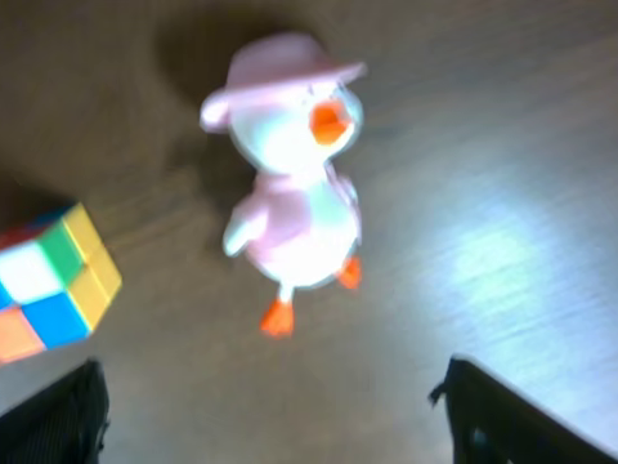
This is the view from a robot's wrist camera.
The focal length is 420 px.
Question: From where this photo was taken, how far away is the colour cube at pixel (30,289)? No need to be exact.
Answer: 18 centimetres.

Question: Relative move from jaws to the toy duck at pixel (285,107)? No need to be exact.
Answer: Right 1 centimetre / up 5 centimetres / forward 9 centimetres.

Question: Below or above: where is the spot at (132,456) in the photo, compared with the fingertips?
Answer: In the photo, the spot at (132,456) is below the fingertips.

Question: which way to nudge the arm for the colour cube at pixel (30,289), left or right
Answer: Left.

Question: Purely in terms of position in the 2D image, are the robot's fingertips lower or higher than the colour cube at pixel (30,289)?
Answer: The robot's fingertips are lower in the 2D image.

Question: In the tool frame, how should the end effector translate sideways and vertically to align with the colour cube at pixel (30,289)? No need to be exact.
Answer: The alignment correction needed for the colour cube at pixel (30,289) in the gripper's own frame is 10 centimetres to the left and 3 centimetres down.

